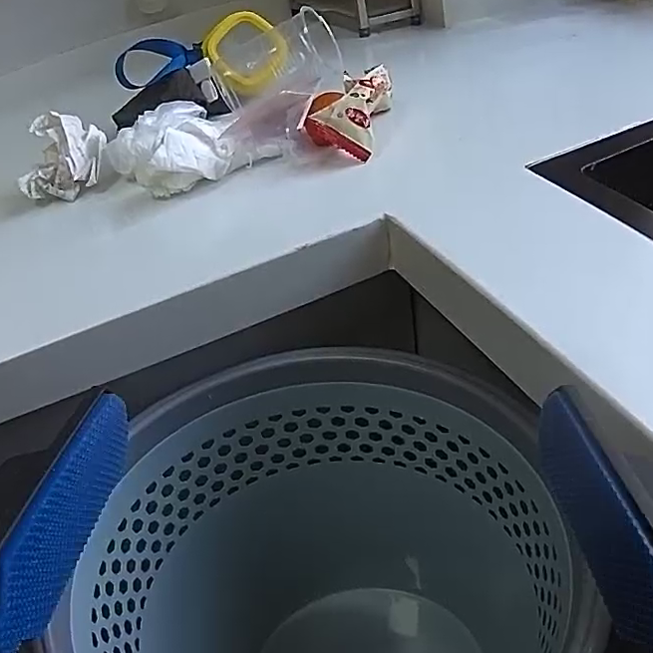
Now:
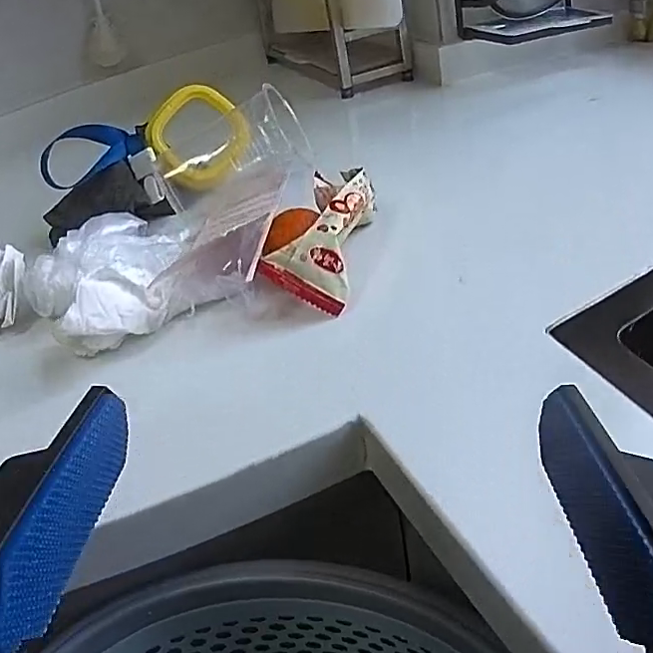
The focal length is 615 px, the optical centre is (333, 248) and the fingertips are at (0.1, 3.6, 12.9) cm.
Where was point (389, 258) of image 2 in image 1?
[403, 134]
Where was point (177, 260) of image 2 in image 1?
[238, 124]
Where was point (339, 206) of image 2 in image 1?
[366, 83]
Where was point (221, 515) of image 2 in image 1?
[281, 294]
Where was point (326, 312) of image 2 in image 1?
[357, 158]
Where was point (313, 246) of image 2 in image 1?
[347, 107]
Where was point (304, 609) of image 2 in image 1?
[340, 396]
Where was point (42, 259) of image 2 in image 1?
[123, 131]
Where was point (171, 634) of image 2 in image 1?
[223, 427]
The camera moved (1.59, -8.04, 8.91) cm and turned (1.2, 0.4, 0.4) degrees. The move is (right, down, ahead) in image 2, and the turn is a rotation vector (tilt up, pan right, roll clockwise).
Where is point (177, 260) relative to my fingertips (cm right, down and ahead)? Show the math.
In image 1: (238, 124)
Lens distortion: small
Without the rotation = (238, 124) rotated by (-1.2, -0.4, -0.4) degrees = (233, 138)
Parallax in y = 138 - 260 = -122 px
Pixels from centre = 138 - 248 = -110 px
Depth = (focal length · move down - pixels from centre · move ahead) / parallax = (615 · (-8.04) - (-110) · 8.91) / (-122) = (-4944.6 - (-980.1)) / (-122) = -3964.5 / (-122) = 32.5 cm
Right of the camera ≈ -8.4 cm
Down from the camera ≈ 0.7 cm
Offset = (right, down, depth) - fingertips = (-8.4, 0.7, 32.5) - (0.1, 3.6, 12.9) = (-8.5, -2.9, 19.6) cm
Between the fingers? no
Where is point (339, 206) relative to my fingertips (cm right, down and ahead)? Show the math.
In image 1: (366, 83)
Lens distortion: small
Without the rotation = (366, 83) rotated by (-1.2, -0.4, -0.4) degrees = (360, 97)
Parallax in y = 97 - 206 = -109 px
Pixels from centre = 97 - 248 = -151 px
Depth = (focal length · move down - pixels from centre · move ahead) / parallax = (615 · (-8.04) - (-151) · 8.91) / (-109) = (-4944.6 - (-1345.41)) / (-109) = -3599.19 / (-109) = 33.0 cm
Right of the camera = (x - centre x) · depth / focal length = (339 - 333) · 33.0 / 615 = 0.3 cm
Down from the camera = (y - centre y) · depth / focal length = (206 - 248) · 33.0 / 615 = -2.3 cm
Offset = (right, down, depth) - fingertips = (0.3, -2.3, 33.0) - (0.1, 3.6, 12.9) = (0.2, -5.9, 20.1) cm
Between the fingers? no
